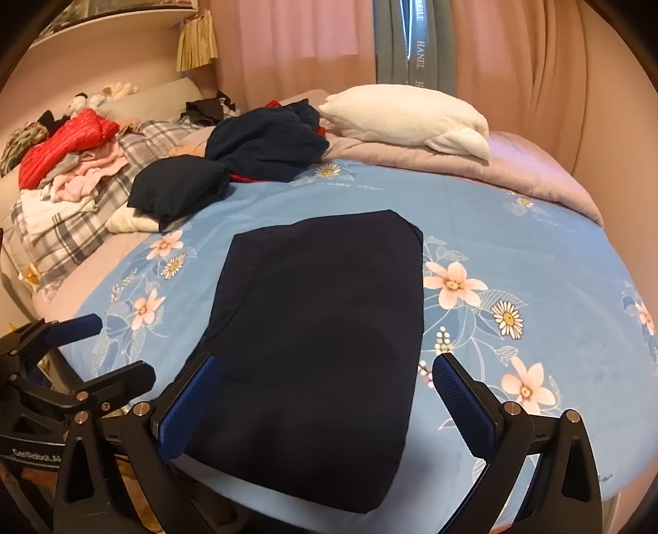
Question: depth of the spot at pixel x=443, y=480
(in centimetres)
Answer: About 17.5 cm

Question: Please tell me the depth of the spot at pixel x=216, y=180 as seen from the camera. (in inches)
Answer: About 22.2 in

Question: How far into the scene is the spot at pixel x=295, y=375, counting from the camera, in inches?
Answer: About 8.3 in

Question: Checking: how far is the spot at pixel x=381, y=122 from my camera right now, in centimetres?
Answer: About 62.2 cm

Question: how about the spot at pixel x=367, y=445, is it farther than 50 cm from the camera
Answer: No

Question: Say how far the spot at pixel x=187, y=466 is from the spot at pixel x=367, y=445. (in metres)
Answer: About 0.209 m

